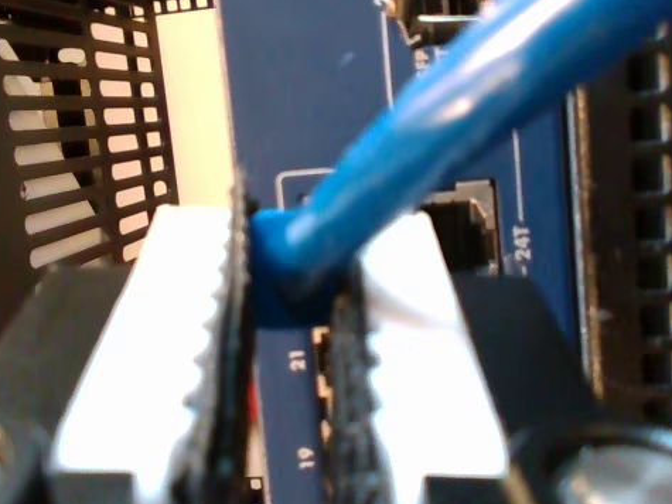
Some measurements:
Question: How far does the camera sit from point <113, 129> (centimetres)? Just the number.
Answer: 45.3

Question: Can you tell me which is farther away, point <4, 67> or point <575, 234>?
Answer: point <4, 67>

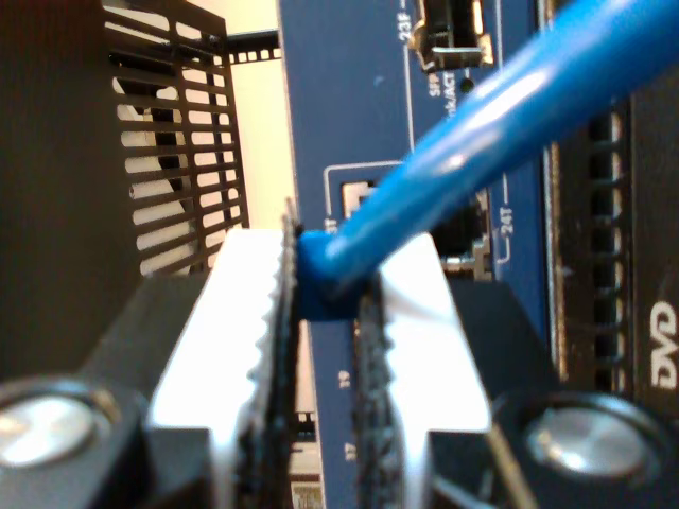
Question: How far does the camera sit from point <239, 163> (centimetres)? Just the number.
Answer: 53.5

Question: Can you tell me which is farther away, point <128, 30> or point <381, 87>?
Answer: point <128, 30>

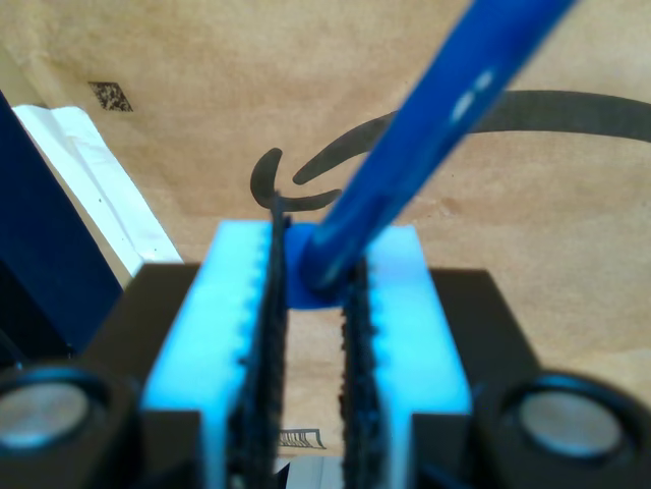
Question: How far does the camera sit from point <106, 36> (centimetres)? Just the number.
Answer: 30.6

